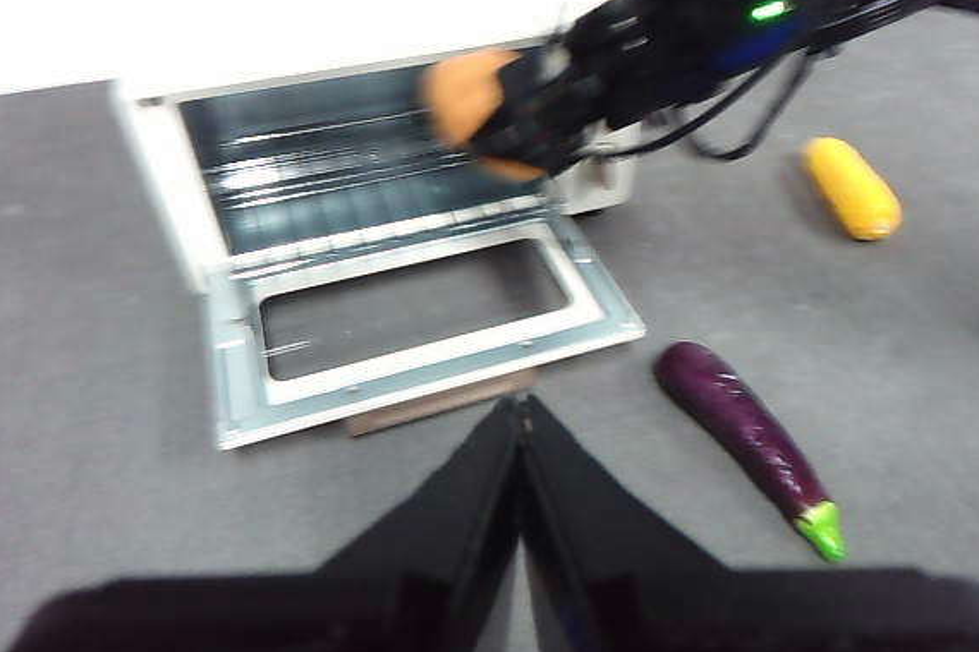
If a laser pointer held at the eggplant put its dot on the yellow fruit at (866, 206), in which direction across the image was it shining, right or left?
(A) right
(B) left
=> A
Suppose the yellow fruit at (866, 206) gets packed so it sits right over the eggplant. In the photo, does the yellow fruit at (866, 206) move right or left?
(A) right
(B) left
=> B
